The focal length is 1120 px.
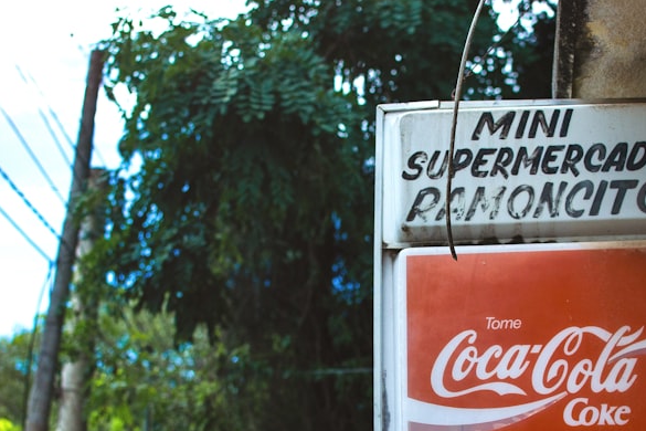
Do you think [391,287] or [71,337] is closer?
[391,287]

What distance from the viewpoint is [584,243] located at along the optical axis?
291 centimetres

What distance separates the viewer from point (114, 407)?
10.4m

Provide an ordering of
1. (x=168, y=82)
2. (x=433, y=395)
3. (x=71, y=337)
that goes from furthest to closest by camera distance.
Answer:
(x=71, y=337) > (x=168, y=82) > (x=433, y=395)

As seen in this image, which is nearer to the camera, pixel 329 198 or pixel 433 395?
pixel 433 395

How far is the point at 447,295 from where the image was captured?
2.91 meters

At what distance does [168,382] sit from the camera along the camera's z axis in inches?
408

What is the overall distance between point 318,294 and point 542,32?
2798 mm

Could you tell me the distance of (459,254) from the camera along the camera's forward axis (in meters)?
2.94

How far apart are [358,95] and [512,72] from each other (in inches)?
48.7

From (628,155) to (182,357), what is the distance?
797 centimetres

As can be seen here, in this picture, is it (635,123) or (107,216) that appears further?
(107,216)

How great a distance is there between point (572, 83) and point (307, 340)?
6091 mm

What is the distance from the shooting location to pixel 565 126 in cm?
303

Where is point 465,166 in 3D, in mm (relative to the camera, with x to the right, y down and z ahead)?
(385, -133, 3031)

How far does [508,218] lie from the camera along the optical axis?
2964 millimetres

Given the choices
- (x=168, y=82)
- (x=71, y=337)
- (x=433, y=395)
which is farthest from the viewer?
(x=71, y=337)

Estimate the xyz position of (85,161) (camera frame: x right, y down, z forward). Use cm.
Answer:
(-208, -47, 999)

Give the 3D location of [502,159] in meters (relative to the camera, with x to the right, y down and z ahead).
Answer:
(0.49, -0.15, 3.02)

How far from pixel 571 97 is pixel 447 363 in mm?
1115

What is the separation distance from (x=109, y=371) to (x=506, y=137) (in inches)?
311

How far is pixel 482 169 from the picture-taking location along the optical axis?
3.01 m

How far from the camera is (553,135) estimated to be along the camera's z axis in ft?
9.94
